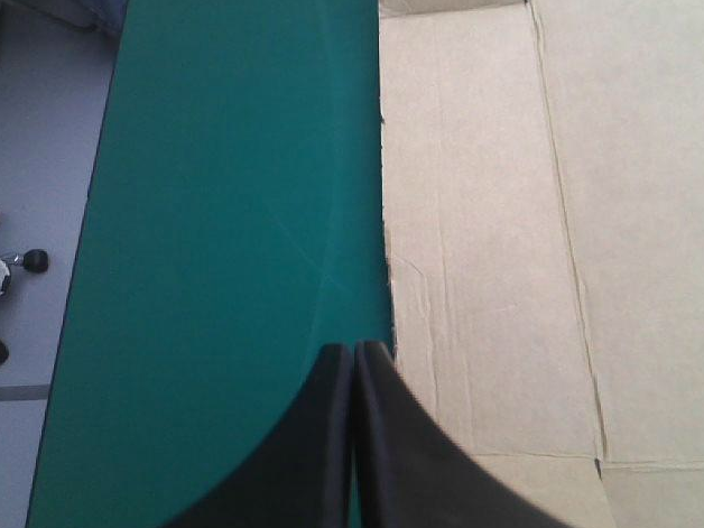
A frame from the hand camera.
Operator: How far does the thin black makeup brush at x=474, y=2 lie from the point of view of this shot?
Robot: No thin black makeup brush in view
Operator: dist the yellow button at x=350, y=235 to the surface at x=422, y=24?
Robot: Can't see any yellow button
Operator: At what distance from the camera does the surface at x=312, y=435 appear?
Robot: 82 millimetres
